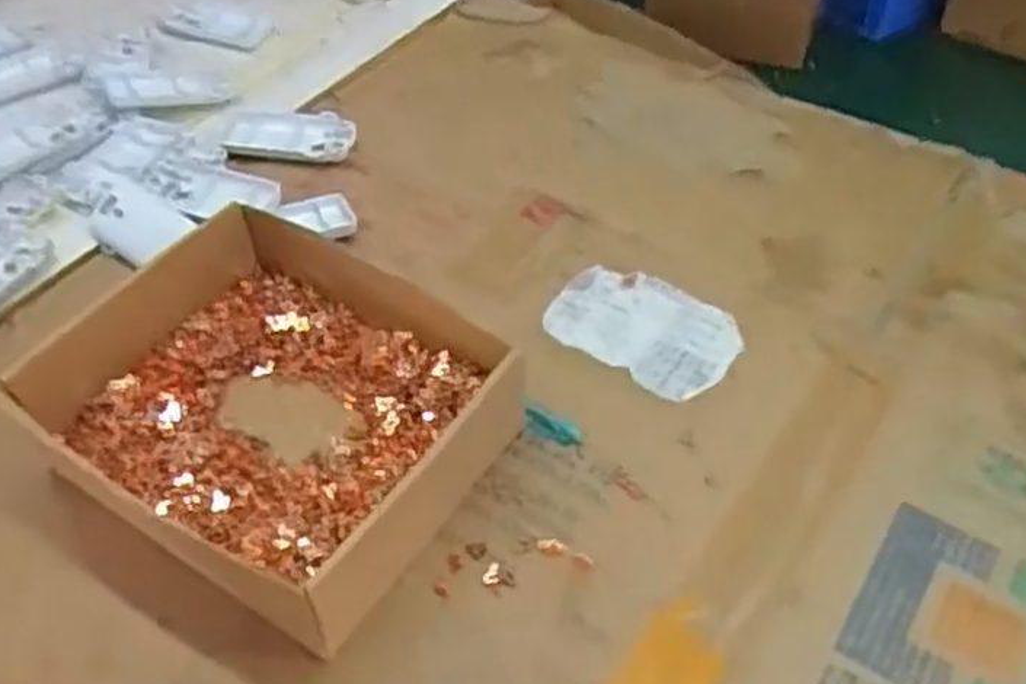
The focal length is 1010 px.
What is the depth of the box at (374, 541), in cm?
55.7
